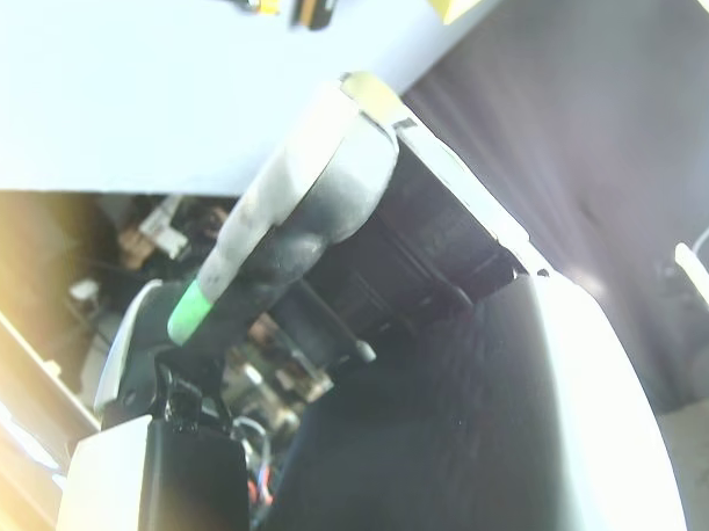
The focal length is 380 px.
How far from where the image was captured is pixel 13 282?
1047mm

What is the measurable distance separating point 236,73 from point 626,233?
2.353 feet

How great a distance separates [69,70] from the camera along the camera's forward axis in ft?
0.821

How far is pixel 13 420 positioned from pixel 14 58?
13.04 inches

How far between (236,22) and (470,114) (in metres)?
0.565

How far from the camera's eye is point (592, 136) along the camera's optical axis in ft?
2.199

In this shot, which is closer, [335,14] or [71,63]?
[71,63]

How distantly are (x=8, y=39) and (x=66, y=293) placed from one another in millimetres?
1136

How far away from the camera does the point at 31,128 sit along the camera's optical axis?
0.267 meters

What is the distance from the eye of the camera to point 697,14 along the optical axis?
0.536 m

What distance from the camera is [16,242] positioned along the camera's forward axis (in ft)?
3.384

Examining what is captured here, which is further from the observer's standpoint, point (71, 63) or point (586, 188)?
point (586, 188)

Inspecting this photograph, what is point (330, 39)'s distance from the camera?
16.78 inches

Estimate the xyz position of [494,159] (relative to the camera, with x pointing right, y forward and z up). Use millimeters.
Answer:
(285, 769, 216)

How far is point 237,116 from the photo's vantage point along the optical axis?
43.3 centimetres

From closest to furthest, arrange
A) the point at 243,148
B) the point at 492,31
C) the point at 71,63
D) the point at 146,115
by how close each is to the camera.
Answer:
1. the point at 71,63
2. the point at 146,115
3. the point at 243,148
4. the point at 492,31

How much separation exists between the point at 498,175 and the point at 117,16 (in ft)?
2.261

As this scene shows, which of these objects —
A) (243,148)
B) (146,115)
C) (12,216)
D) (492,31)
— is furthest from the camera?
(12,216)

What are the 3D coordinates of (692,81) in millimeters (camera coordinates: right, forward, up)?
(535, 569, 294)

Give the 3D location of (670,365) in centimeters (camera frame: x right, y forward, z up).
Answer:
(66.3, 74.1, -21.1)

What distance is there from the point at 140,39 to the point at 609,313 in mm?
873

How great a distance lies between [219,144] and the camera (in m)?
0.459
